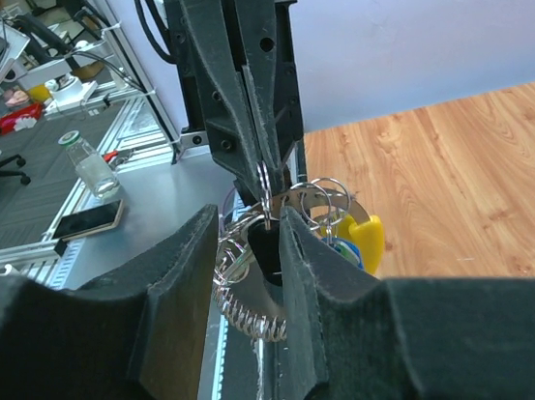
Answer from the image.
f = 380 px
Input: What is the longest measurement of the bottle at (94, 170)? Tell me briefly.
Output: Around 17.5 cm long.
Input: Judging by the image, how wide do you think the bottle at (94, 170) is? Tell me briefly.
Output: Something like 6.5 cm.
